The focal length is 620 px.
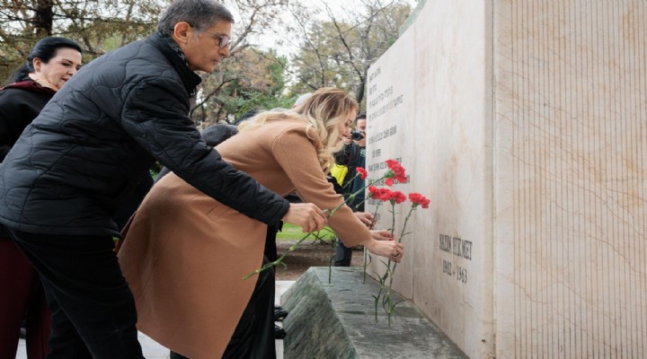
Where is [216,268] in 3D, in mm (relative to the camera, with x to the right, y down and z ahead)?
(-406, 338, 2336)

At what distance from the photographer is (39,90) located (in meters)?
2.98

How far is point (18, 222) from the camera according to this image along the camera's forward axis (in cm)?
189

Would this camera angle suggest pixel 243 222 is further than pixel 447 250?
No

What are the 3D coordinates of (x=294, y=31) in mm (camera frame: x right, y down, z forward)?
(-707, -3580, 14953)

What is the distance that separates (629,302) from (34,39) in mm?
9692

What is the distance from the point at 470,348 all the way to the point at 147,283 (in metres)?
1.30

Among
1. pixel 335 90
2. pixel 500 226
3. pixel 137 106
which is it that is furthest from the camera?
pixel 335 90

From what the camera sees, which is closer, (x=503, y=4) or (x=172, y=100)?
(x=172, y=100)

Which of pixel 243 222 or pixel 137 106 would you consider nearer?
pixel 137 106

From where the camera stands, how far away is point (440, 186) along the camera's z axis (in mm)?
2963

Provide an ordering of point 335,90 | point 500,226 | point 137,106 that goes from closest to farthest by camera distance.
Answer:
point 137,106, point 500,226, point 335,90

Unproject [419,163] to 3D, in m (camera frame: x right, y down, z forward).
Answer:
(0.53, -0.09, 3.40)

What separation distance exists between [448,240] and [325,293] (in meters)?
1.14

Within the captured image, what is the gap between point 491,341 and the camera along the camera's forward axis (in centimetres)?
228

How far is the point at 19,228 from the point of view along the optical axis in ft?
6.19

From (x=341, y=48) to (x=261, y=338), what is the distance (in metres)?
15.2

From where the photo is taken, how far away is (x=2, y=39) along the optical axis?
980cm

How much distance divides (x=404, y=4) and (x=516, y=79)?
43.9 feet

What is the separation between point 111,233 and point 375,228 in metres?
2.83

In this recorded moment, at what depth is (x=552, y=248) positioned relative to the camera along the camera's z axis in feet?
7.43

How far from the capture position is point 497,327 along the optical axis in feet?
7.39

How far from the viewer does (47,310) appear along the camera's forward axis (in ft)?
9.12
